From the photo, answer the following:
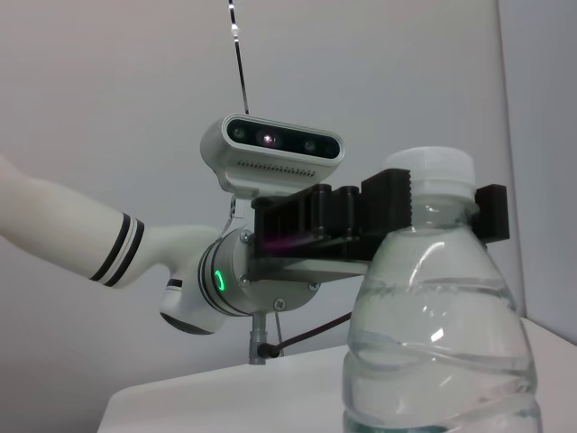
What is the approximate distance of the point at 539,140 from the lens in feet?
2.346

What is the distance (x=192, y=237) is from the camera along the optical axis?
16.63 inches

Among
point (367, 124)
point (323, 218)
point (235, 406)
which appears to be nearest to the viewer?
point (323, 218)

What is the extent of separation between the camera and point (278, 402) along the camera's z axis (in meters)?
0.657

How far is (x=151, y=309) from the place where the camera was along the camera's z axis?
29.86 inches

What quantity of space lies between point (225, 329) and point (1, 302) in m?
0.297

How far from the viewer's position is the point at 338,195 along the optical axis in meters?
0.149

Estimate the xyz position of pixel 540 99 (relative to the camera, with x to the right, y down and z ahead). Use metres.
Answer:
(0.311, -0.150, 0.699)

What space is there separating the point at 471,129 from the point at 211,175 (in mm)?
371

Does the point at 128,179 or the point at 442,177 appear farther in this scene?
the point at 128,179

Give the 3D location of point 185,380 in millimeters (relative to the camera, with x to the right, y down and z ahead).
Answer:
(-150, 223, 753)

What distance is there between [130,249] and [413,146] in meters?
0.487

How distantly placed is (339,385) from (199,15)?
1.654 ft

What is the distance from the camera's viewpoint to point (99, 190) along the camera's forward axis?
72.4 centimetres

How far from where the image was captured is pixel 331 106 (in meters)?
0.755

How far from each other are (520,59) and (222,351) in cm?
57.1

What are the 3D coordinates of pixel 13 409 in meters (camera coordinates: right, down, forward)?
(-0.383, 0.261, 0.750)

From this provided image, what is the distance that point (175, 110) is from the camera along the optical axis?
72.4cm

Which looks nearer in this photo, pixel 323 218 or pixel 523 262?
pixel 323 218

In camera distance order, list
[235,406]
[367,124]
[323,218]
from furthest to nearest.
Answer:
[367,124] > [235,406] > [323,218]

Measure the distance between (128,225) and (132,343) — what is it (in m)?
0.407

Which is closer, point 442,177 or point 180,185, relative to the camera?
point 442,177

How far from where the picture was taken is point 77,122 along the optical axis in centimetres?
70.6
